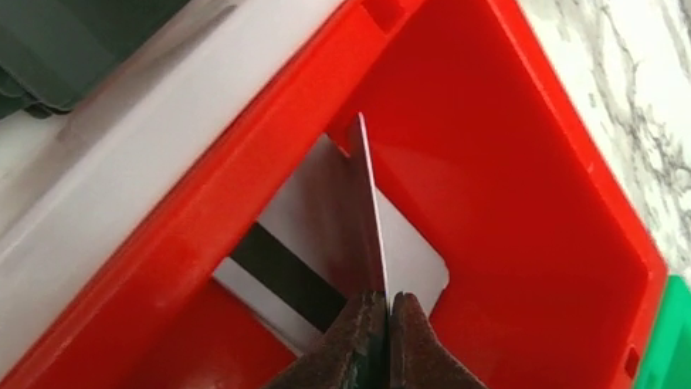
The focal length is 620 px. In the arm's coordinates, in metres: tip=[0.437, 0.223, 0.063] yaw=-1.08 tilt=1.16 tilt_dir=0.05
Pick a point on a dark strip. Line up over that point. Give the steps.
Dark strip: at (263, 254)
Spot straight below the gripper: (305, 303)
Error right in the image ~ -0.014 m
Error up in the image ~ 0.013 m
Image right, in the arm's axes = (cos(yaw), sin(yaw)) = (cos(-1.08), sin(-1.08)) = (0.471, -0.882)
Image up, in the arm's axes = (-sin(yaw), cos(yaw)) = (0.882, 0.471)
Move = error right * image right + error up * image up = -0.014 * (0.471, -0.882) + 0.013 * (0.882, 0.471) = (0.005, 0.018) m
New position = tip + move = (0.437, 0.223) + (0.005, 0.018) = (0.442, 0.241) m
Distance to move = sqrt(0.005**2 + 0.018**2) = 0.019 m
Lined up before moving (within 0.02 m)? 0.019 < 0.02, so yes
